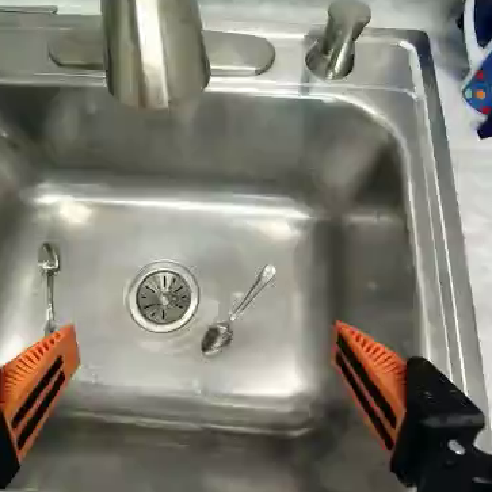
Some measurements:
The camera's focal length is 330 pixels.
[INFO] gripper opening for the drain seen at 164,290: 0.111 metres
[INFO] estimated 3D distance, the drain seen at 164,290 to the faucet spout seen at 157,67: 0.395 metres
